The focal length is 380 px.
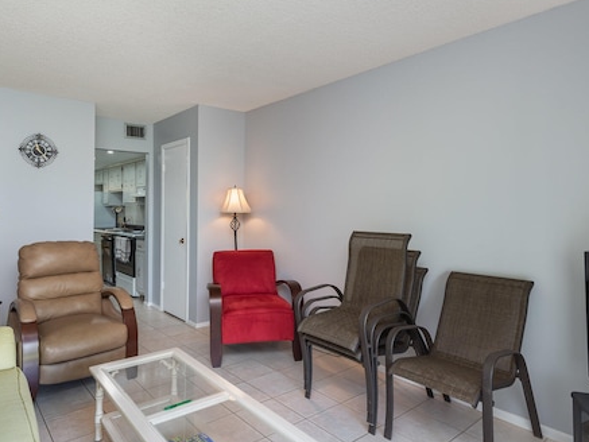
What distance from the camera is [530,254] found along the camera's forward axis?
95.5 inches

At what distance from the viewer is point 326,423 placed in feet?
7.76

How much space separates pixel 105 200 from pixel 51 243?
4434 millimetres

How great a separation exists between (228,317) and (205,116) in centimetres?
216

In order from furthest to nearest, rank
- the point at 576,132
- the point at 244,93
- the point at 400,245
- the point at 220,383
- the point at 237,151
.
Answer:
the point at 237,151
the point at 244,93
the point at 400,245
the point at 576,132
the point at 220,383

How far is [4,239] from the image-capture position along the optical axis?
3251 mm

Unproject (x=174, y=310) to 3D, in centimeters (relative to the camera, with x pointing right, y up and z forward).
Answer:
(-144, -105, 440)

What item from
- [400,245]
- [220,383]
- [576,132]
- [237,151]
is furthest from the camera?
[237,151]

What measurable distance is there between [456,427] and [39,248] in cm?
316

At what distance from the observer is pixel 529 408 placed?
2.32m

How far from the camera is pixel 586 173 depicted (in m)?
2.23

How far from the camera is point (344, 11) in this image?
7.13 ft

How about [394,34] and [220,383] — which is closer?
[220,383]

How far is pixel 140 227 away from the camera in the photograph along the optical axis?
629 centimetres

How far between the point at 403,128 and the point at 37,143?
3342mm

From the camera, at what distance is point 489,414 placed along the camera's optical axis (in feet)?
6.23

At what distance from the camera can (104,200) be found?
23.0ft

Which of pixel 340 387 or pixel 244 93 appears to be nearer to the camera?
pixel 340 387

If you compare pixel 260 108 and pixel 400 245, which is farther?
pixel 260 108

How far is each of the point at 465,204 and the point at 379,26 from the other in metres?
1.29

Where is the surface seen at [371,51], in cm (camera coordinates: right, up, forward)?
(54, 124, 279)

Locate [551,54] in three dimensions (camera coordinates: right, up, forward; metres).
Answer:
(1.45, 0.96, 2.32)

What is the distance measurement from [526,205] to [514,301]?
57cm
